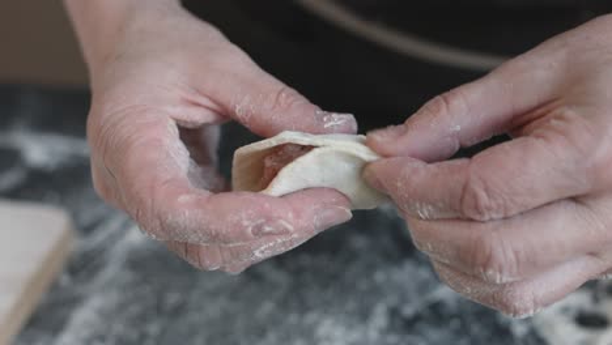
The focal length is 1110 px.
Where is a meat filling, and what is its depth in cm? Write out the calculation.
Pixel: (280, 161)
Edge pixels: (259, 180), (302, 145)
Span in pixels = √((302 - 259)² + (180 - 145)²) = 55 px
Actual span ≈ 2.2 cm
Depth = focal length × actual span / span in pixels = 1110 × 2.2 / 55 = 44.4 cm
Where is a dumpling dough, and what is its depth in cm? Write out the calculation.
Pixel: (310, 166)
Edge pixels: (234, 162), (378, 158)
Span in pixels = √((378 - 234)² + (162 - 158)²) = 144 px
Actual span ≈ 5.5 cm
Depth = focal length × actual span / span in pixels = 1110 × 5.5 / 144 = 42.4 cm
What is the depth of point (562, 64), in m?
0.40
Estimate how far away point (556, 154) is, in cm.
37.6
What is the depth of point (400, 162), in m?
0.40
